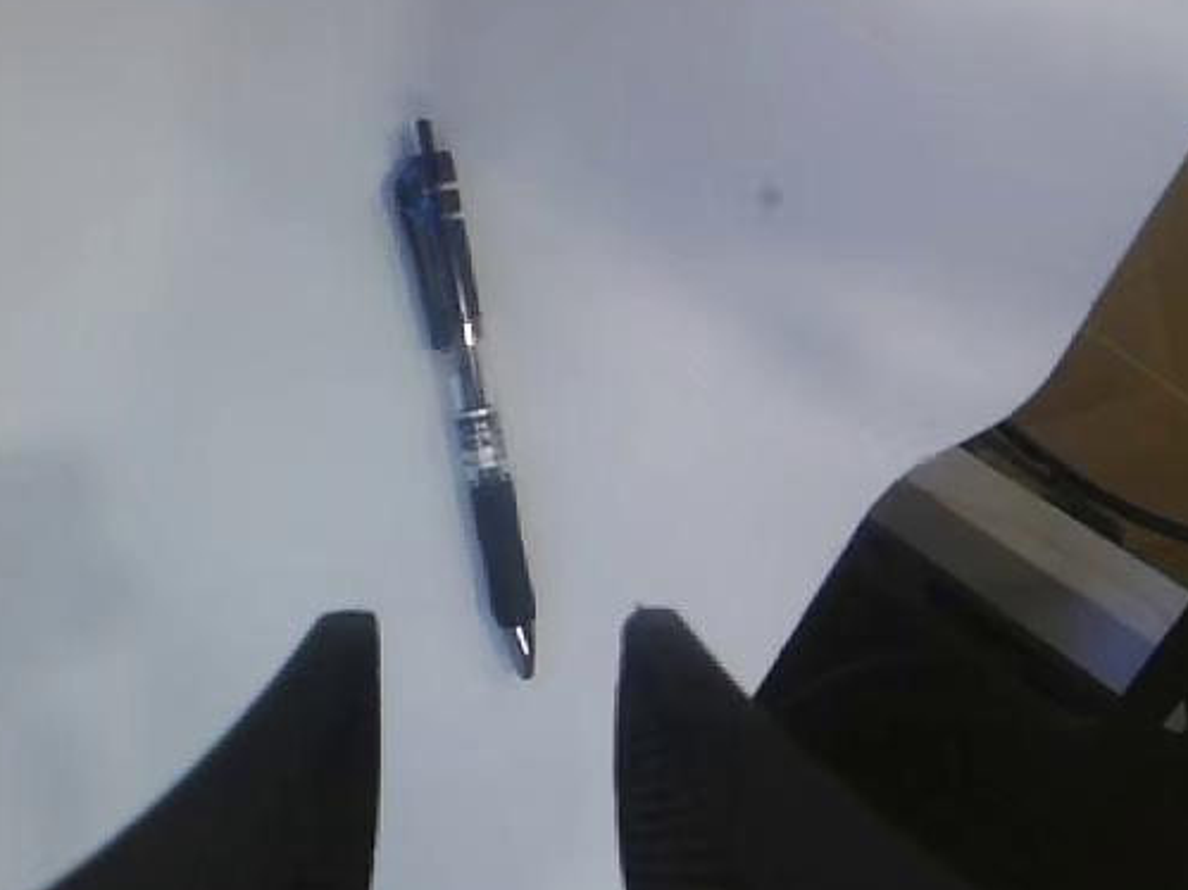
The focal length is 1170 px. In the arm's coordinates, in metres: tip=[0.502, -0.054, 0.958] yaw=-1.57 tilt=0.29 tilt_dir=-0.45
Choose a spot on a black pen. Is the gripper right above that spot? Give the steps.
Black pen: pixel (427, 201)
Going straight down, the gripper lands at: (401, 432)
Offset right in the image ≈ 0.006 m
Offset up in the image ≈ 0.059 m
Image right, in the arm's axes = (cos(yaw), sin(yaw)) = (cos(-1.57), sin(-1.57)) = (0.001, -1.000)
Image up, in the arm's axes = (-sin(yaw), cos(yaw)) = (1.000, 0.001)
Move = offset right * image right + offset up * image up = 0.006 * (0.001, -1.000) + 0.059 * (1.000, 0.001) = (0.059, -0.006) m
Target = tip + move = (0.502, -0.054) + (0.059, -0.006) = (0.561, -0.060) m
Length of the move = sqrt(0.059^2 + (-0.006)^2) = 0.059 m
Lined up (within 0.02 m)? 0.059 >= 0.02, so no
